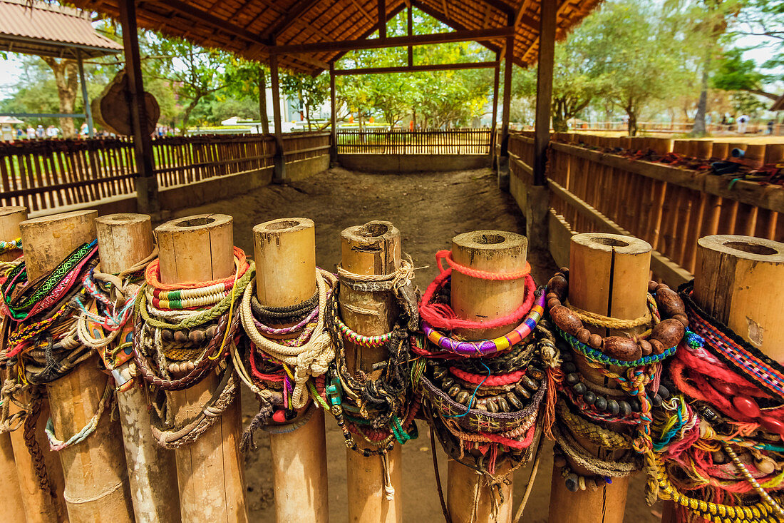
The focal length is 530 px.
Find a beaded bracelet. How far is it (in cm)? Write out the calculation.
Pixel: (620, 344)
Edge pixels: (549, 314), (683, 333)
Span in pixels = √((683 - 549)² + (333 - 314)²) = 135 px
Physical span ≈ 7.8 cm
Distance = focal length × physical span / span in pixels = 530 × 7.8 / 135 = 30.6 cm
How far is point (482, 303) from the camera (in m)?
0.322
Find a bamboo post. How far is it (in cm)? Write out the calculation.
Pixel: (80, 389)
Edge pixels: (53, 215), (102, 519)
Span in pixels = √((102 - 53)² + (519 - 215)²) = 308 px
Physical span ≈ 25.3 cm
Distance = focal length × physical span / span in pixels = 530 × 25.3 / 308 = 43.5 cm
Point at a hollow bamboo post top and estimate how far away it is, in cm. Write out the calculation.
Pixel: (487, 290)
Edge pixels: (479, 337), (494, 231)
Span in pixels = √((494 - 479)² + (337 - 231)²) = 107 px
Physical span ≈ 6.5 cm
Distance = focal length × physical span / span in pixels = 530 × 6.5 / 107 = 32.2 cm
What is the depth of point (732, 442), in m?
0.307
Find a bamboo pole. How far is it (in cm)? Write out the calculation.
Pixel: (133, 400)
Edge pixels: (117, 215), (155, 521)
Span in pixels = √((155 - 117)² + (521 - 215)²) = 308 px
Physical span ≈ 24.5 cm
Distance = focal length × physical span / span in pixels = 530 × 24.5 / 308 = 42.2 cm
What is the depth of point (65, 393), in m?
0.427
